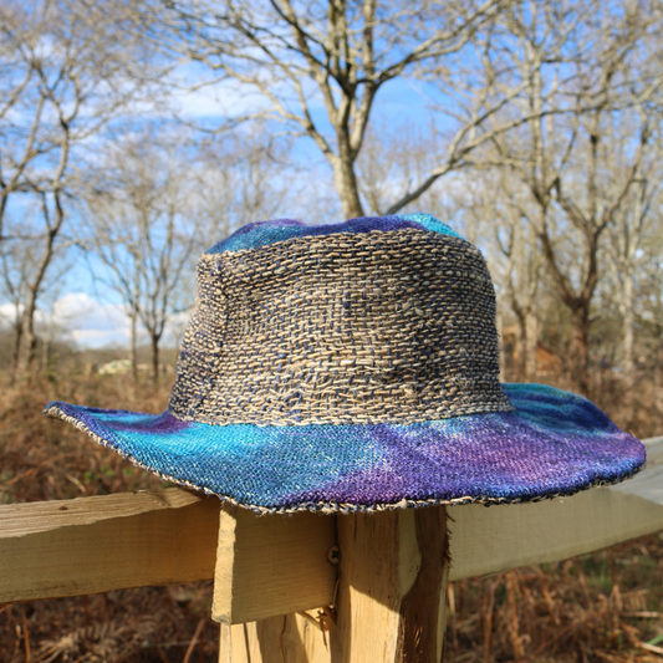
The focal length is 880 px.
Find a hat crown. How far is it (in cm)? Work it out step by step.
Location: (341, 327)
Opposite edges: (184, 337), (493, 315)
Size in the image = √((493 − 184)² + (337 − 315)²) = 310 px
Real size ≈ 18.4 cm
Distance = focal length × real size / size in the image = 880 × 18.4 / 310 = 52.2 cm
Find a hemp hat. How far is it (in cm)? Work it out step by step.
Location: (358, 383)
Opposite edges: (50, 403), (642, 448)
Size in the image = √((642 − 50)² + (448 − 403)²) = 594 px
Real size ≈ 34.9 cm
Distance = focal length × real size / size in the image = 880 × 34.9 / 594 = 51.7 cm
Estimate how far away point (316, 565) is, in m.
0.529
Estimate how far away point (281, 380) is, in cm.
51.3
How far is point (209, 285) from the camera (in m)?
0.556
